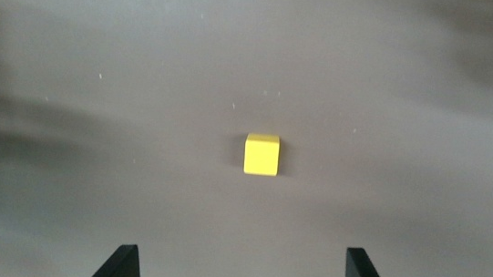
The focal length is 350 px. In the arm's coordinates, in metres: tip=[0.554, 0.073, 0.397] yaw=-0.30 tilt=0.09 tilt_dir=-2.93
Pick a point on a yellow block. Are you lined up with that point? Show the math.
Yellow block: at (261, 147)
Going straight down, the gripper lands at: (280, 125)
Gap right in the image: about -0.024 m
Gap up in the image: about -0.026 m
Image right, in the arm's axes = (cos(yaw), sin(yaw)) = (cos(-0.30), sin(-0.30)) = (0.955, -0.296)
Image up, in the arm's axes = (-sin(yaw), cos(yaw)) = (0.296, 0.955)
Move = gap right * image right + gap up * image up = -0.024 * (0.955, -0.296) + (-0.026) * (0.296, 0.955) = (-0.031, -0.018) m
New position = tip + move = (0.554, 0.073) + (-0.031, -0.018) = (0.523, 0.055) m
Length of the move = sqrt((-0.031)^2 + (-0.018)^2) = 0.036 m
Lined up (within 0.02 m)? 0.036 >= 0.02, so no
